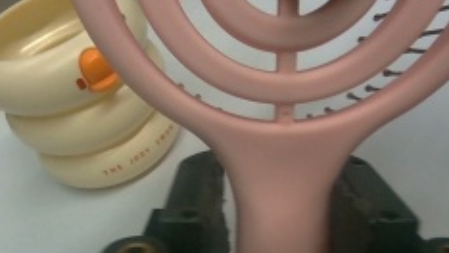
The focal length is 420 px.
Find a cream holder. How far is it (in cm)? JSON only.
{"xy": [100, 138], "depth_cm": 23.8}
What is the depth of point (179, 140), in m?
0.29
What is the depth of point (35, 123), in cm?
23.2
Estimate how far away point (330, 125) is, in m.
0.08
